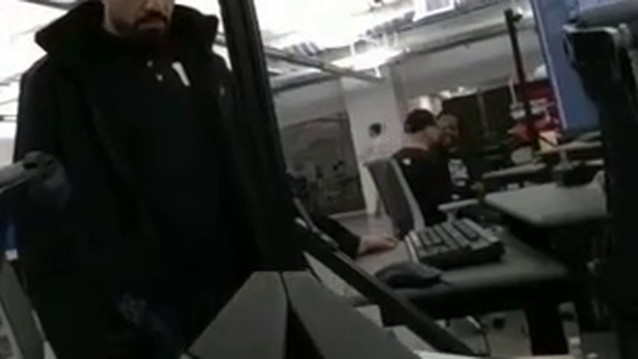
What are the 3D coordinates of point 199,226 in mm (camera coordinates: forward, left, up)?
(1348, 242, -94)

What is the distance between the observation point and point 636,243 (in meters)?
0.673

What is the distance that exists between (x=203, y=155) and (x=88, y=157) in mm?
232

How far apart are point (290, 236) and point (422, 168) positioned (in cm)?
317.0

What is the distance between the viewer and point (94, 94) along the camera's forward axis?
1317 millimetres

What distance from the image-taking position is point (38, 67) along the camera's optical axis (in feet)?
4.361

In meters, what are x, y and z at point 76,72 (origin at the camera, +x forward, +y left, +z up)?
(1.311, 0.486, 0.215)

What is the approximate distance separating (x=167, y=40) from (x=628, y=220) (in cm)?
105.4

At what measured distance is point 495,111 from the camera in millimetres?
4761

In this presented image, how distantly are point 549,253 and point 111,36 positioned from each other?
0.931m

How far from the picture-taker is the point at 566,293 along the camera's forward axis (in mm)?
1131

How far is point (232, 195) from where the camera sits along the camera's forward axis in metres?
1.377

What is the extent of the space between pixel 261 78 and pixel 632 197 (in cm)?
40.5

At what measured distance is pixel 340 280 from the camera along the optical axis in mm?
819

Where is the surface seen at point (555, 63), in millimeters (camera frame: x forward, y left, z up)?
(1606, -516, 257)

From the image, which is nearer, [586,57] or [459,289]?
[586,57]

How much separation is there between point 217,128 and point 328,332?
1.334 m

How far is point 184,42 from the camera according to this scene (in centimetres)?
146.1

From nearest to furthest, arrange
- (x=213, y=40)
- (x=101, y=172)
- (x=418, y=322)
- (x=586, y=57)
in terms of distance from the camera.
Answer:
1. (x=586, y=57)
2. (x=418, y=322)
3. (x=101, y=172)
4. (x=213, y=40)

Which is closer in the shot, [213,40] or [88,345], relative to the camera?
[88,345]

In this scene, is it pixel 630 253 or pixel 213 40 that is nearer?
pixel 630 253

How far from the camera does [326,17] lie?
521.4 cm

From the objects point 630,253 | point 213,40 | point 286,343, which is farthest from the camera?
point 213,40
